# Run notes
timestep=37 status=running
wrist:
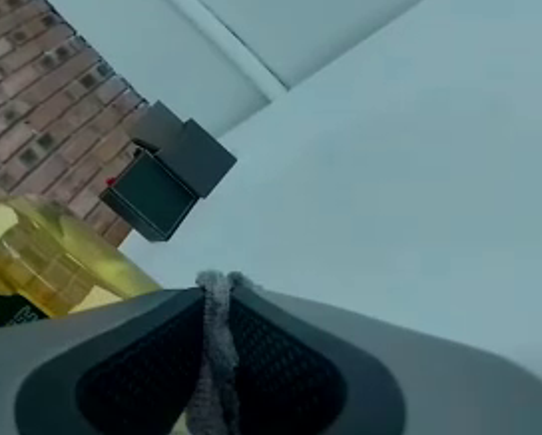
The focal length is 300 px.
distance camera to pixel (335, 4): 0.385 metres.
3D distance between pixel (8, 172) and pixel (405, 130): 0.780 metres.
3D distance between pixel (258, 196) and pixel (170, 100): 0.563 metres.
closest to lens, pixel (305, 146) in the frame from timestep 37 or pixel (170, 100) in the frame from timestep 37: Pixel (305, 146) in the frame from timestep 37.
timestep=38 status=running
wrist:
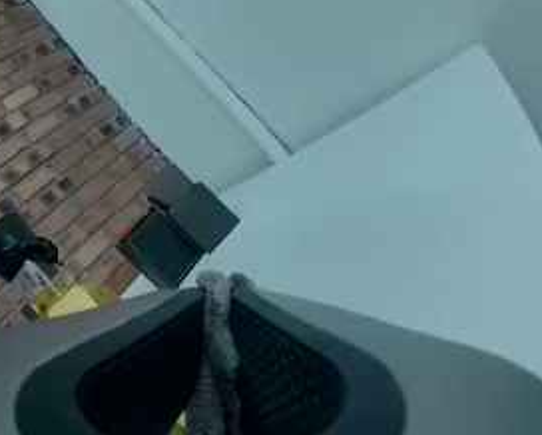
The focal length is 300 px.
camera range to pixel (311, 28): 0.422 metres.
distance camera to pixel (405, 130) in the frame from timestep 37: 0.202 metres.
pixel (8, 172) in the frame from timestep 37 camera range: 0.539 metres.
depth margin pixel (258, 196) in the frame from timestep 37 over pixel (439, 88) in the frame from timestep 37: 0.114 metres.
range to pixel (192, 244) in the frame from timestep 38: 0.512 metres.
